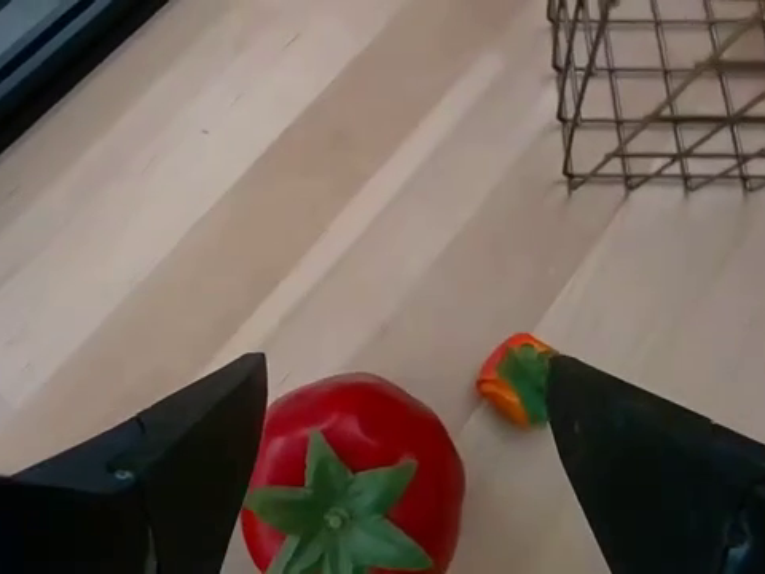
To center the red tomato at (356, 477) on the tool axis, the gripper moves one centimetre left and four centimetres down.
